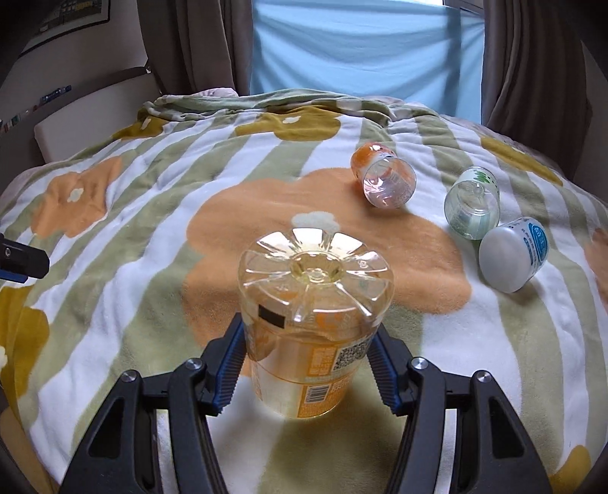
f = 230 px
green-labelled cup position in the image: (471, 203)
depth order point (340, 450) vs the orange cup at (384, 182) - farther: the orange cup at (384, 182)
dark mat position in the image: not in view
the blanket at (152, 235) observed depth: 23.6 cm
